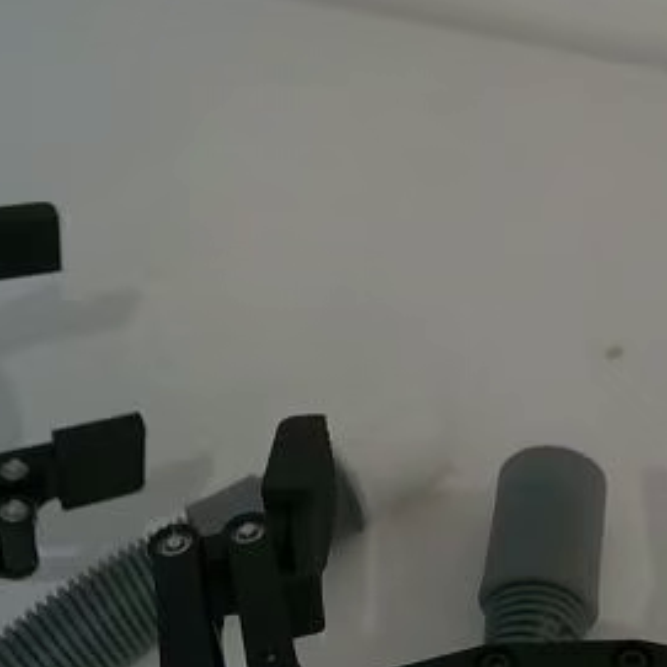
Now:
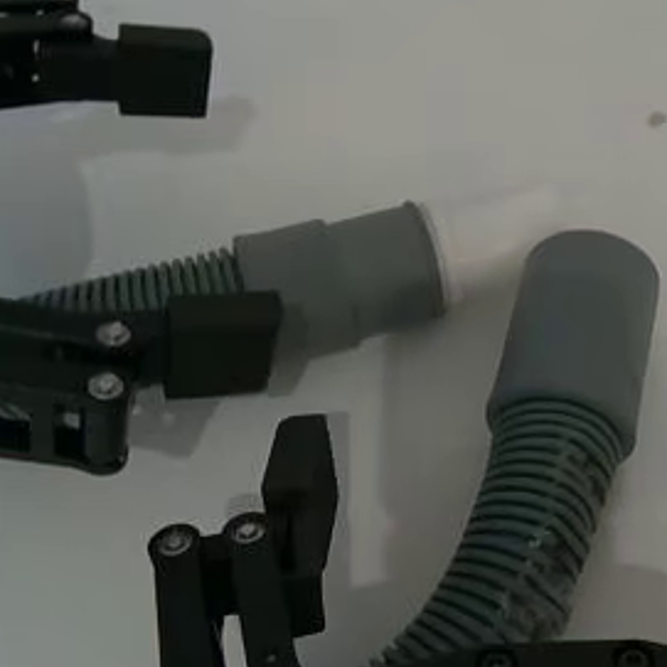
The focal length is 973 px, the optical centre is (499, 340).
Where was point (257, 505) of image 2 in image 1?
out of view
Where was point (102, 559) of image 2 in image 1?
out of view
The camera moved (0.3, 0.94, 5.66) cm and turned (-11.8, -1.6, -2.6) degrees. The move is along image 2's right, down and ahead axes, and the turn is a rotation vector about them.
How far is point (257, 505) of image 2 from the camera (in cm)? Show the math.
In image 1: out of view, so can't triangulate
Estimated depth ≈ 17.0 cm
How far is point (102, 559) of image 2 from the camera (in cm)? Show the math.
In image 1: out of view, so can't triangulate
Estimated depth ≈ 17.0 cm
